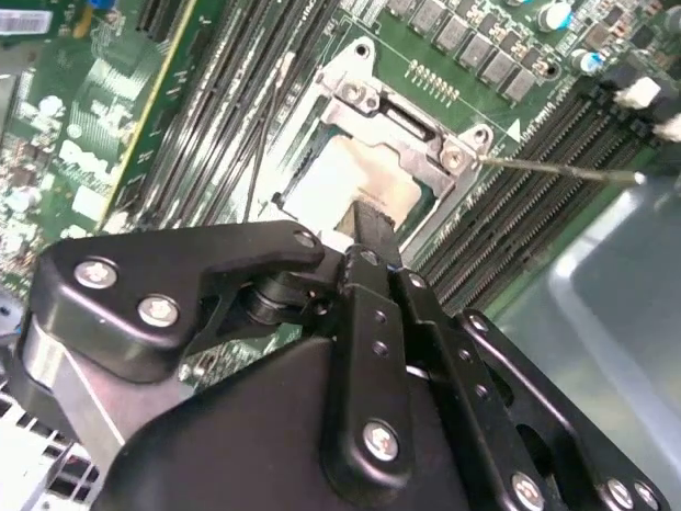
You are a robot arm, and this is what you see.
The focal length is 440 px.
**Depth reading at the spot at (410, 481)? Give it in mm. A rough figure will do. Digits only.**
67

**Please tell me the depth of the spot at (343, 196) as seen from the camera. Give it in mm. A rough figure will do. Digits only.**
177

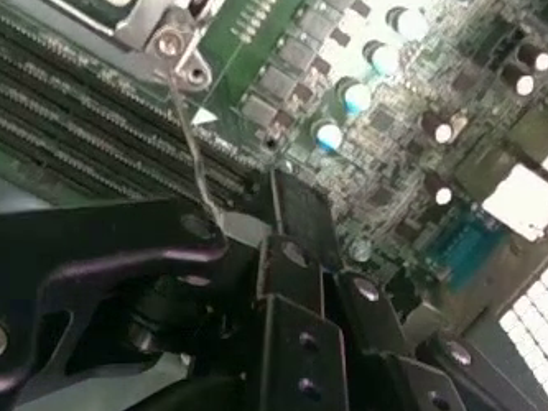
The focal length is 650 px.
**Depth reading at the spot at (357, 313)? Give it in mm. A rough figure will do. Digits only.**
115

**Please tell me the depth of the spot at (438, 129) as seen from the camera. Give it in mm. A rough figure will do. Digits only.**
209

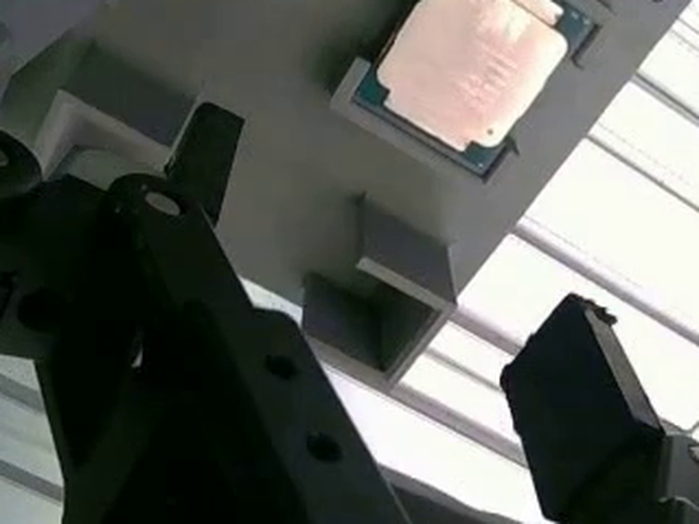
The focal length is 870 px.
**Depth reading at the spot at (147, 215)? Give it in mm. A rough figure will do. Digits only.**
106

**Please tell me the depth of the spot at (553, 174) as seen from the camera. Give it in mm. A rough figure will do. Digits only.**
277

